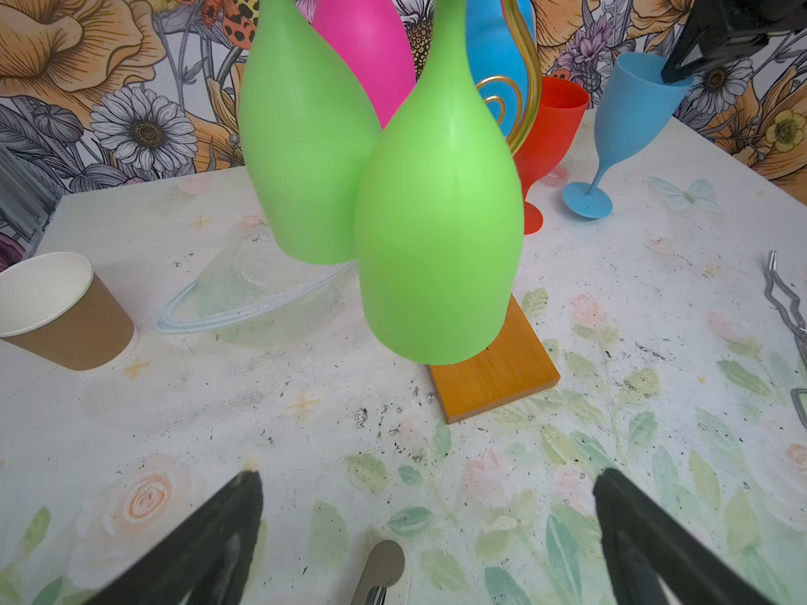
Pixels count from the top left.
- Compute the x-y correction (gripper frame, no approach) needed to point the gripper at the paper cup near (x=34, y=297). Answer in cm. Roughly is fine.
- To center the paper cup near (x=34, y=297) on the tool axis, the gripper moves 37 centimetres to the left and 6 centimetres down.
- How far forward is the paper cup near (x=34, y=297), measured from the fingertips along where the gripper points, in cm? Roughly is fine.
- Along the tool axis, the paper cup near (x=34, y=297) sits beyond the tool tip by 24 centimetres.
